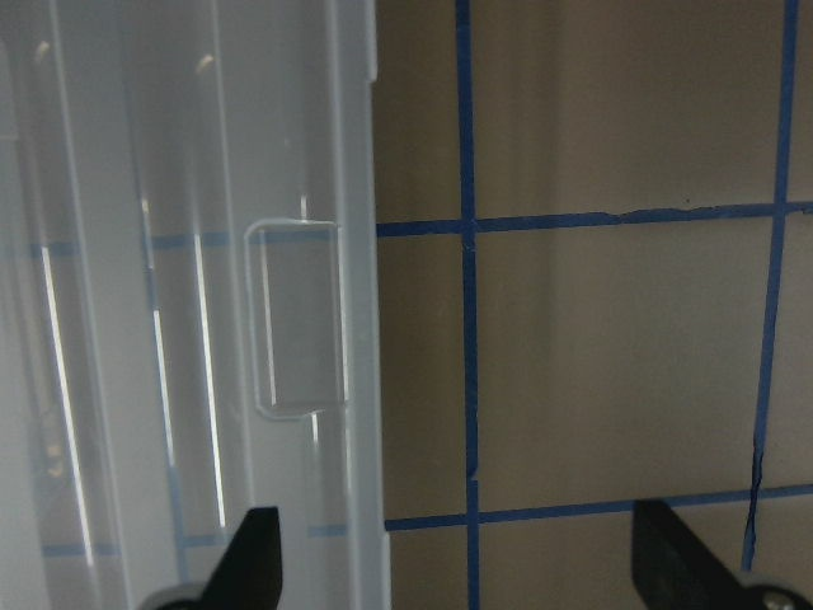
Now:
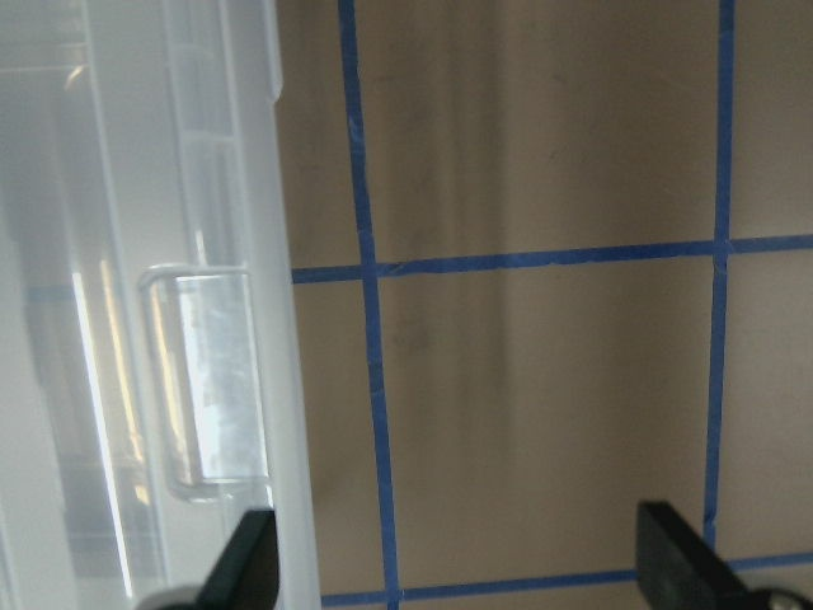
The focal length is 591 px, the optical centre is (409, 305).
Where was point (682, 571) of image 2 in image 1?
on the gripper
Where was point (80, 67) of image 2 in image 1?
out of view
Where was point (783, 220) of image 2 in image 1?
[524, 201]
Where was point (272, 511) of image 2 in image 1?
on the gripper
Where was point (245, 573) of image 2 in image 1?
on the gripper
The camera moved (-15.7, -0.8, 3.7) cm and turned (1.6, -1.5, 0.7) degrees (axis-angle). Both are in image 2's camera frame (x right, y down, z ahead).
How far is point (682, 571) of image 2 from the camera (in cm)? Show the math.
In image 1: it moves with the camera, so can't triangulate
Estimated depth ≈ 11.9 cm
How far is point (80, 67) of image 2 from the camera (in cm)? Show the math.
In image 1: out of view, so can't triangulate
Estimated depth ≈ 31.2 cm
